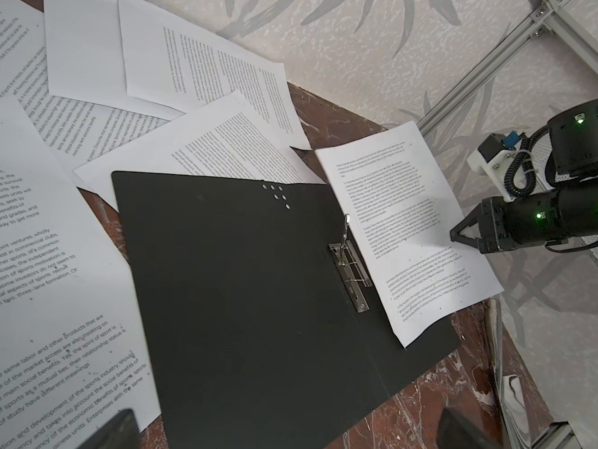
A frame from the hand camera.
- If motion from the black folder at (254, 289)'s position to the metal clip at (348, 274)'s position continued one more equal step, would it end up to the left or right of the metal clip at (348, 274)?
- Right.
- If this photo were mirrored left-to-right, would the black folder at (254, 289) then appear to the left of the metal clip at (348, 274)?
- No.
